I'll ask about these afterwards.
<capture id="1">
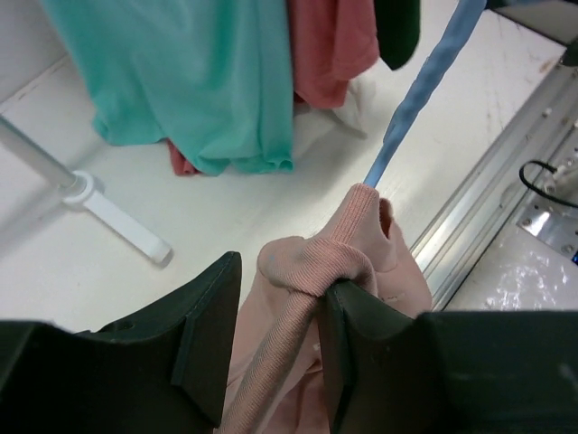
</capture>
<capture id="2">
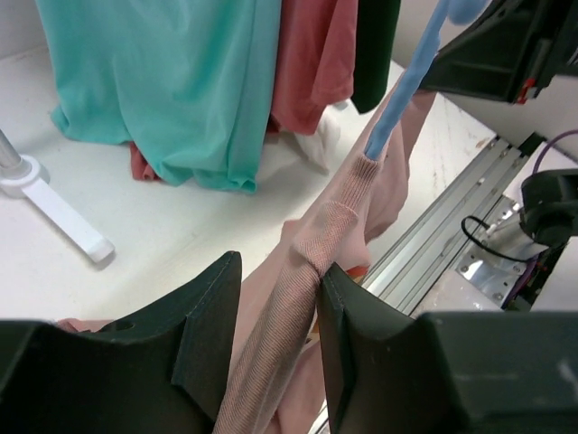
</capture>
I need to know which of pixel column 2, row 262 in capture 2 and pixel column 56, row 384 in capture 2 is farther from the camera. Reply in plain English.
Between pixel column 2, row 262 in capture 2 and pixel column 56, row 384 in capture 2, the object deeper in the scene is pixel column 2, row 262 in capture 2.
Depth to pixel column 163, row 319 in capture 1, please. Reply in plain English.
The z-distance from the camera to pixel column 163, row 319 in capture 1 is 80 mm.
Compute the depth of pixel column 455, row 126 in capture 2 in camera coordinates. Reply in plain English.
In camera coordinates, pixel column 455, row 126 in capture 2 has a depth of 708 mm.
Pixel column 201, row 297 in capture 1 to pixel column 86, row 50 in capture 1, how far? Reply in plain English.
Taking depth into account, pixel column 201, row 297 in capture 1 and pixel column 86, row 50 in capture 1 are 570 mm apart.
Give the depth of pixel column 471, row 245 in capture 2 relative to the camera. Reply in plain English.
From the lens, pixel column 471, row 245 in capture 2 is about 562 mm away.
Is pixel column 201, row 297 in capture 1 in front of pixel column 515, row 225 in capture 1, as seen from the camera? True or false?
True.
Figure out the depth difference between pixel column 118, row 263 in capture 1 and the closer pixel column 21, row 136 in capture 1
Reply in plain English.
The difference in camera distance, pixel column 118, row 263 in capture 1 minus pixel column 21, row 136 in capture 1, is 100 mm.
